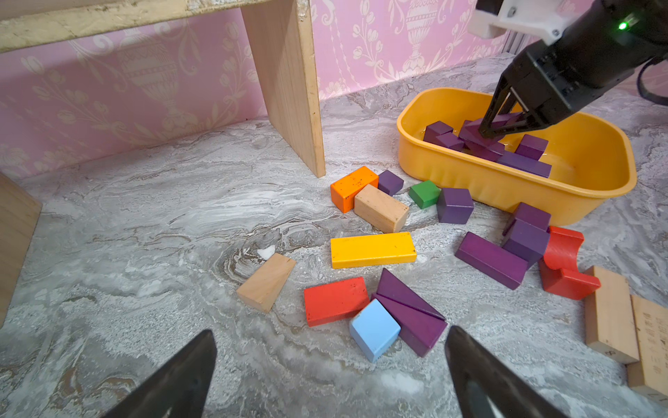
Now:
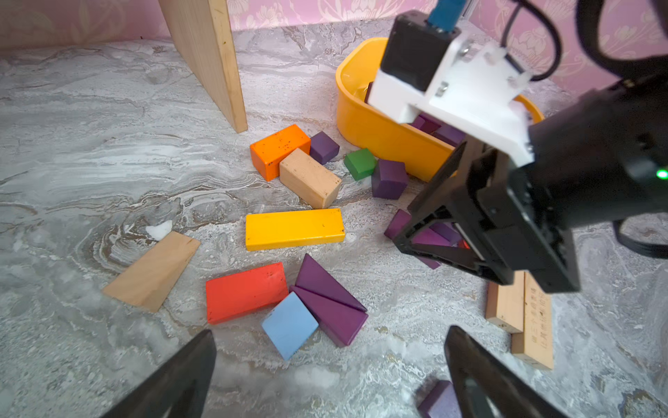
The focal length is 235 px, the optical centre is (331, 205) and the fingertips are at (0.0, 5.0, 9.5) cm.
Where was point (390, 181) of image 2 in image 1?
[456, 207]
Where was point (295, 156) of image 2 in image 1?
[367, 190]
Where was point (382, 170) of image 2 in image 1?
[447, 197]
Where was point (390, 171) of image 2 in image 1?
[455, 197]
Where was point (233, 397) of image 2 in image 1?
[329, 389]
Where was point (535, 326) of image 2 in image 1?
[656, 355]
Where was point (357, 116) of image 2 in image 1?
[418, 154]
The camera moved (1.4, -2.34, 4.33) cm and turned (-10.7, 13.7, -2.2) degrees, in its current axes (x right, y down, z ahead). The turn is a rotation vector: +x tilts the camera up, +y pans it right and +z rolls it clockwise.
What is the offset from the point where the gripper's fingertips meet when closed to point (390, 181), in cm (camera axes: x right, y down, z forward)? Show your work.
In image 1: (456, 207)
Lens distortion: small, but non-square pixels can throw off triangulation
Estimated depth ≈ 24.6 cm
Right of the camera ≈ 6.2 cm
Down from the camera ≈ -2.3 cm
Offset = (right, down, depth) − fingertips = (6.2, -2.3, 24.6) − (0.0, 5.0, 9.5) = (6.2, -7.3, 15.1) cm
Would closing now pinch that exact spot? no
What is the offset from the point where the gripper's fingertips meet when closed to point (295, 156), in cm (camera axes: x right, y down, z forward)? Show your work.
In image 1: (367, 190)
Lens distortion: small
Without the rotation = (367, 190) rotated by (10.7, -13.7, 2.2) degrees = (312, 145)
Disparity in x = 312 − 295 = 17 px
Pixels from centre = 312 − 331 = -19 px
Depth = (focal length × move right − pixels from centre × move ahead) ÷ disparity = (235 × 1.4 − (-19) × 4.33) ÷ 17 = (329 − (-82.27)) ÷ 17 = 411.27 ÷ 17 = 24.2 cm
Right of the camera ≈ -3.7 cm
Down from the camera ≈ -4.6 cm
Offset = (right, down, depth) − fingertips = (-3.7, -4.6, 24.2) − (0.0, 5.0, 9.5) = (-3.7, -9.6, 14.7) cm
Would closing now pinch that exact spot? no
